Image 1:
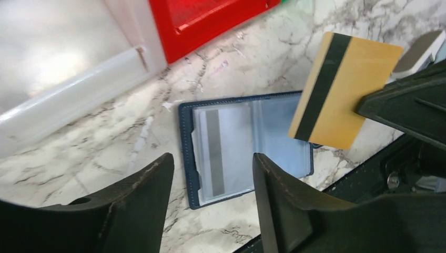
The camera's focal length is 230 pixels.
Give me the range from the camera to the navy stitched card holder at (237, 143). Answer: 23.6cm
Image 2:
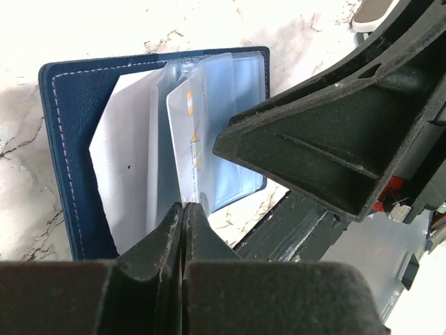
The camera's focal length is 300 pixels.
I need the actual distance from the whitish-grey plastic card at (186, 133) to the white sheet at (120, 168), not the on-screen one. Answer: 3.4cm
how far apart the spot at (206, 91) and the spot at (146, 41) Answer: 3.9cm
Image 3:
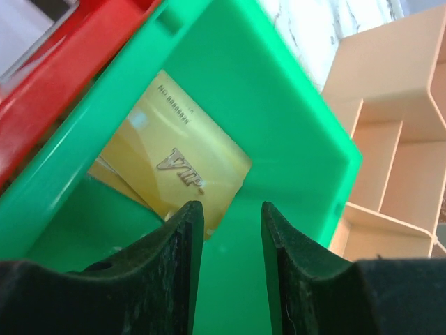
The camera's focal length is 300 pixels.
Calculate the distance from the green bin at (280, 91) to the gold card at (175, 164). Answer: 7.3cm
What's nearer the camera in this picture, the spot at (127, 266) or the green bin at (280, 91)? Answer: the spot at (127, 266)
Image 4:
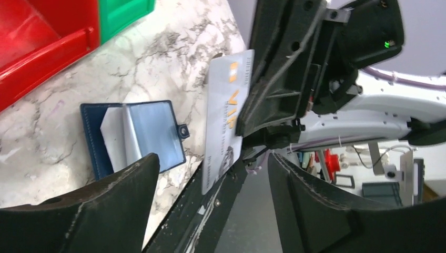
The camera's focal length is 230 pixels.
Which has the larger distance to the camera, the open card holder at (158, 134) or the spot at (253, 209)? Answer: the spot at (253, 209)
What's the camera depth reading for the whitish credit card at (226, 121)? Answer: 14.4cm
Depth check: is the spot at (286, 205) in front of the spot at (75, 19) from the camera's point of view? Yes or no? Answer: yes
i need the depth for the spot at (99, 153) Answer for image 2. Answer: 11.3cm
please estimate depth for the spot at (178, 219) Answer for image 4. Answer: 34.4cm
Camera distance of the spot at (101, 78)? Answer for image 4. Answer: 27.7cm
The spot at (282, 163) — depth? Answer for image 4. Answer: 12.0cm
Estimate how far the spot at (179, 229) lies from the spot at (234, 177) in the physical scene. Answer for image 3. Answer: 9.7cm
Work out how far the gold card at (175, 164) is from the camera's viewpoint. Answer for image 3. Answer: 17.3cm
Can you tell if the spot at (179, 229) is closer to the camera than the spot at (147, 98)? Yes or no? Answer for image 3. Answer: yes
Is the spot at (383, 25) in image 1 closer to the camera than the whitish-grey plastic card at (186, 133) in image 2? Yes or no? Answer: no
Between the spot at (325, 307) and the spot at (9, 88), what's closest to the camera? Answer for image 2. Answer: the spot at (325, 307)
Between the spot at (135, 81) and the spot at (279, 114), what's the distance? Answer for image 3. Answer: 8.0cm
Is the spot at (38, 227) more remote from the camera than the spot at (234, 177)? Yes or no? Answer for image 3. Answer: no
